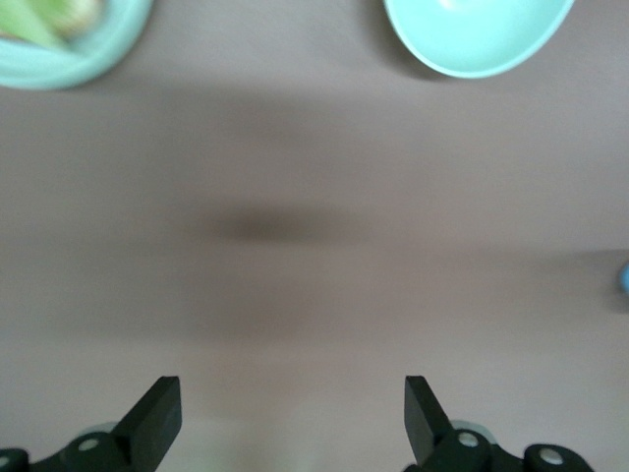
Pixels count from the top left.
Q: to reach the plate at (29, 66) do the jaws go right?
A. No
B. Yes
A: A
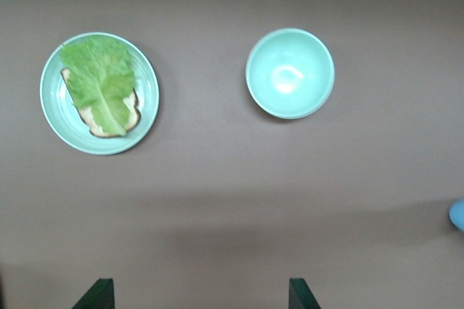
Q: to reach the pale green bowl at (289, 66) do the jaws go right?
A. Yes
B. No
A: A
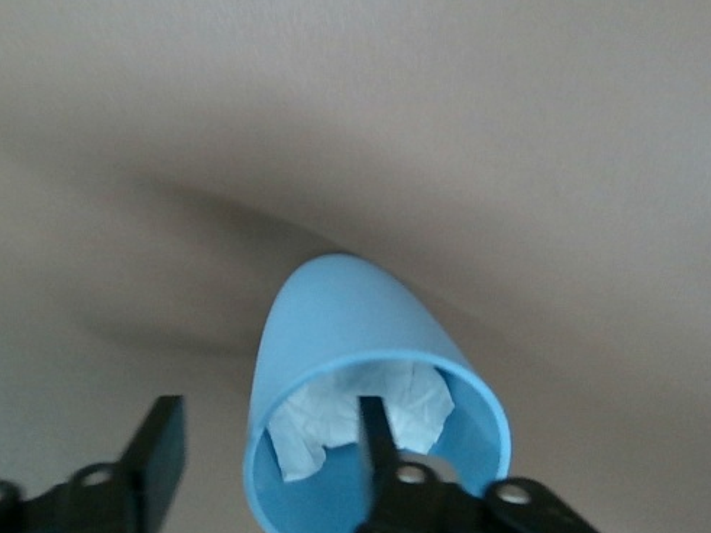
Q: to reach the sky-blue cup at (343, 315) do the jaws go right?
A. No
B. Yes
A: B
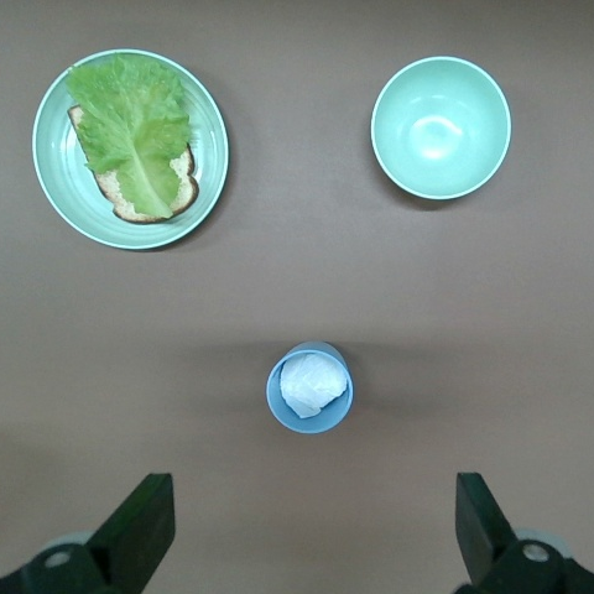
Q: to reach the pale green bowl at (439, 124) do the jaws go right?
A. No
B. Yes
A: B
